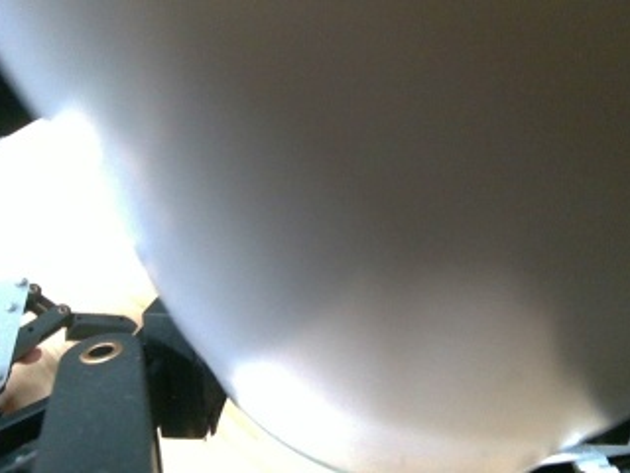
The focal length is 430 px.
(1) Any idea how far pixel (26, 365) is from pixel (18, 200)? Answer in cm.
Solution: roughly 17.5 cm
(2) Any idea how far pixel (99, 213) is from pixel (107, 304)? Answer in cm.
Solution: roughly 9.7 cm
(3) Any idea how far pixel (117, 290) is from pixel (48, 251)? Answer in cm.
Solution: roughly 8.1 cm
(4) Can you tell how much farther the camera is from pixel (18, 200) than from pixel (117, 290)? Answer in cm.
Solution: roughly 7.2 cm
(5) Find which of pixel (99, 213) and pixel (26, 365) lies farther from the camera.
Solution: pixel (99, 213)
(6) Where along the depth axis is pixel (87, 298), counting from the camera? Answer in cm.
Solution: roughly 33.6 cm
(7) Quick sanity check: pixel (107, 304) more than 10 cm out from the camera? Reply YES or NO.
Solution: YES
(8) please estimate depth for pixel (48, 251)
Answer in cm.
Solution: roughly 36.8 cm
